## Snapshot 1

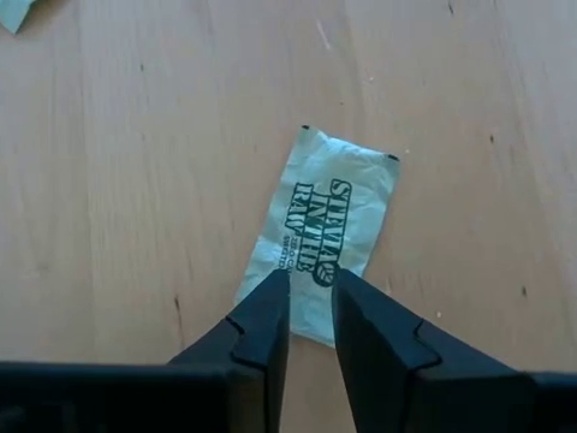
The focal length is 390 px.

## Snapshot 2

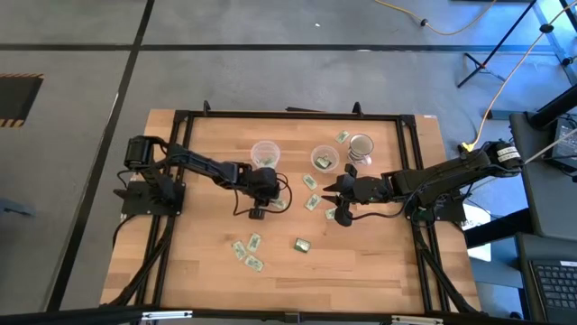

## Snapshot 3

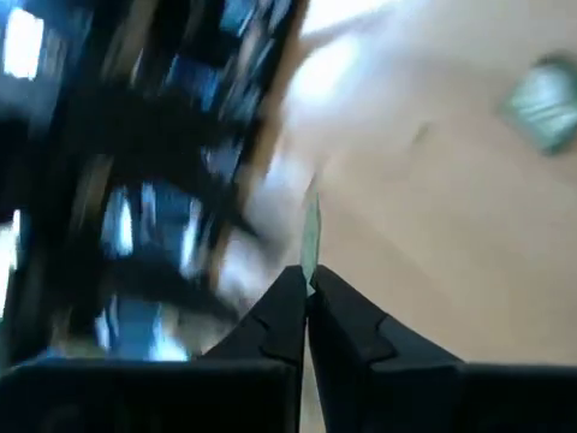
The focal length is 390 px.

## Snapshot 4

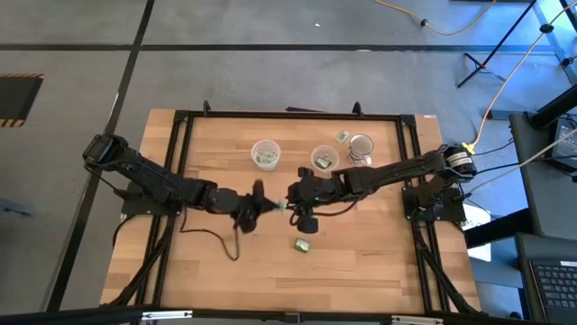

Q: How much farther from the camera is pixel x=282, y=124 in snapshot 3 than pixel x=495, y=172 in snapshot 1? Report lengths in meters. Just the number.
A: 0.390
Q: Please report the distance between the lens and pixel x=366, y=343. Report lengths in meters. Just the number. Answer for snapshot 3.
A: 0.065
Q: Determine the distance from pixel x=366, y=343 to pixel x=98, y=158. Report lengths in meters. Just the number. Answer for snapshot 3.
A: 0.115
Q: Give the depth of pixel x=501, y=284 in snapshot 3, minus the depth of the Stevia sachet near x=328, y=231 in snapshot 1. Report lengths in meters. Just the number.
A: 0.118
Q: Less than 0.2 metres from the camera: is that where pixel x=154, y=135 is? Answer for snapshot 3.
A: Yes
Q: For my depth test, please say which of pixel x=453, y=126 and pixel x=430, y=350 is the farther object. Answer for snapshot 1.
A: pixel x=453, y=126
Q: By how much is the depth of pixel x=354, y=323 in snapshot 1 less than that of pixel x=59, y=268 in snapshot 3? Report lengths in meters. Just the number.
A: 0.059
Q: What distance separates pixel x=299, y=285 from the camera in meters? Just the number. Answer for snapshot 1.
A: 0.118
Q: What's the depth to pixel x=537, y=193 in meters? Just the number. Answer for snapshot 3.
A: 0.228
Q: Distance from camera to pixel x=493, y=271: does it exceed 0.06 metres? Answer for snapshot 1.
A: Yes
